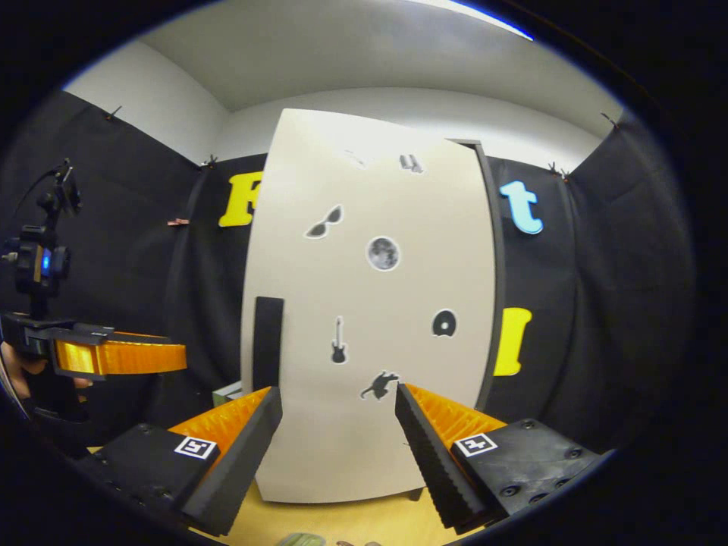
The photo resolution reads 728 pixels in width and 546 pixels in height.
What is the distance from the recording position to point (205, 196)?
0.931 meters

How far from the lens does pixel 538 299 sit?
0.768m

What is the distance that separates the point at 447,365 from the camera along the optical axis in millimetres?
311

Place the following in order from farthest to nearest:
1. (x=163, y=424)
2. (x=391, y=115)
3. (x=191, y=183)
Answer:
(x=391, y=115) > (x=191, y=183) > (x=163, y=424)

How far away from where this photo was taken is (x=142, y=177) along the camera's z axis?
2.136 ft

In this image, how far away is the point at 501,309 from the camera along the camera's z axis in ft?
1.067

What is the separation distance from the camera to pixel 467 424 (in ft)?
0.285

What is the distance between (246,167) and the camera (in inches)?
37.06

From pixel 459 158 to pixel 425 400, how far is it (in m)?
0.413

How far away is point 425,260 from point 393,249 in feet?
0.159

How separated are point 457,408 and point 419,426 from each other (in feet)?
0.080

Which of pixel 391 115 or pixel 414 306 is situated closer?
pixel 414 306

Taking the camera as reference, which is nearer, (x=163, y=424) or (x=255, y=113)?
(x=163, y=424)

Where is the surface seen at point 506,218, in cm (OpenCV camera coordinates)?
(56.2, -23.8, 81.3)

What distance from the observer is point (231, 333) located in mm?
824

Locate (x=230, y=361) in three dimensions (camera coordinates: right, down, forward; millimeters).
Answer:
(-528, 407, 813)

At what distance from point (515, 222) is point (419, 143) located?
0.677 metres
